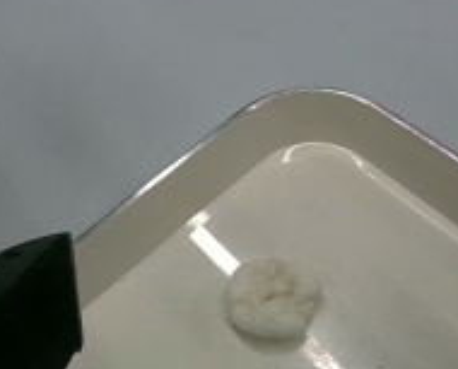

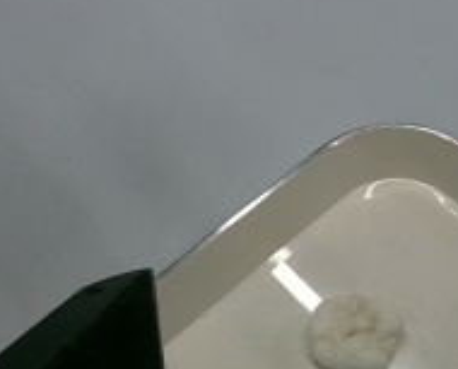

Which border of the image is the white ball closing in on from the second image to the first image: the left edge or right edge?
left edge
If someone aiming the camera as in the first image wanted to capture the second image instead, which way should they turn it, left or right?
left
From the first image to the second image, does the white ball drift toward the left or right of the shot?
right
